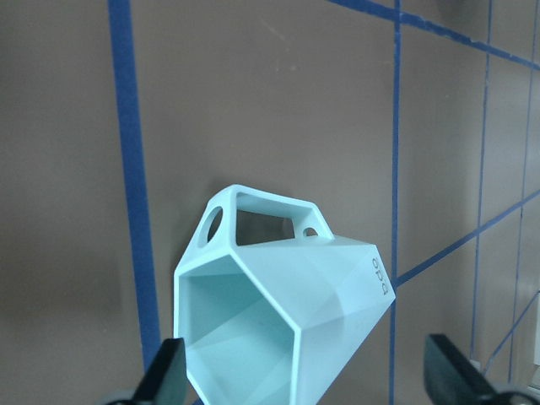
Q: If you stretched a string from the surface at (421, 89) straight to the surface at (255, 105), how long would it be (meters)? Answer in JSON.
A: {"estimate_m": 0.219}
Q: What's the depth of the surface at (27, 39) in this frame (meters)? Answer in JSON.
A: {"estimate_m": 0.141}
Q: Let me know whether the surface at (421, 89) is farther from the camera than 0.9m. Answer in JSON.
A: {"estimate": false}
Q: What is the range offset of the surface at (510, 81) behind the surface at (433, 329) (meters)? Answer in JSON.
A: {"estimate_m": 0.129}
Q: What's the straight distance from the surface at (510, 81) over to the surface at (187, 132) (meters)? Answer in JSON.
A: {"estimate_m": 0.575}
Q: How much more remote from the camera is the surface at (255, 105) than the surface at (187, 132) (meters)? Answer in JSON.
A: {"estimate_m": 0.030}
